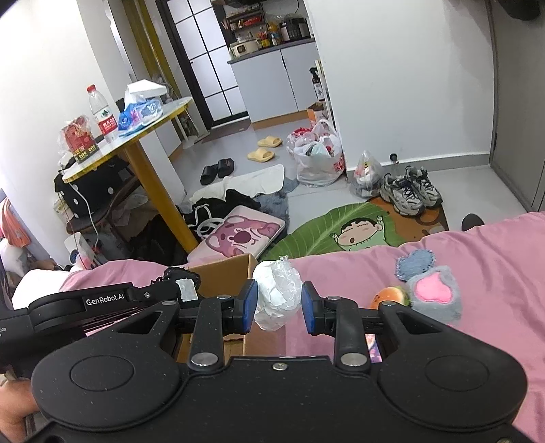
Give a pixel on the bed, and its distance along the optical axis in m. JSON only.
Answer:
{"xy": [494, 259], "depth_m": 0.271}

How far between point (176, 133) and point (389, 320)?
2.92 meters

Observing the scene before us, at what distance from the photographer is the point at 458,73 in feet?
2.70

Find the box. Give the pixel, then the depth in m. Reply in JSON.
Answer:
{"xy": [228, 269], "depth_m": 0.333}

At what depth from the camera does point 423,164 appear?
3.829 ft

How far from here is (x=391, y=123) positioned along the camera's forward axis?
1092 millimetres

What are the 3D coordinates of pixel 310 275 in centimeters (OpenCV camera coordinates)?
(4.7, 7.6, 38.0)

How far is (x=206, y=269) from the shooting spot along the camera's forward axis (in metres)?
0.34

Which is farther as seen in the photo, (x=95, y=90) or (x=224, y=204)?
(x=224, y=204)

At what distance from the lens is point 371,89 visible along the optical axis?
3.301 feet

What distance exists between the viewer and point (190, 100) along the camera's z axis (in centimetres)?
73.4

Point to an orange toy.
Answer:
(390, 296)

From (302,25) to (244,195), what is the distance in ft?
5.83

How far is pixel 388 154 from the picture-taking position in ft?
3.92

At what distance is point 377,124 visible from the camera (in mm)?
1109

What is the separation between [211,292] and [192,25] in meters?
2.95

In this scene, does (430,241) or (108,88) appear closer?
(430,241)

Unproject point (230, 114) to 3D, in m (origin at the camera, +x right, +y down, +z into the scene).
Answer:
(-0.580, -1.303, 2.745)

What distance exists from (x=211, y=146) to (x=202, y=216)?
1.45 meters

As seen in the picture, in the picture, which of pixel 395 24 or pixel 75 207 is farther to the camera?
pixel 75 207
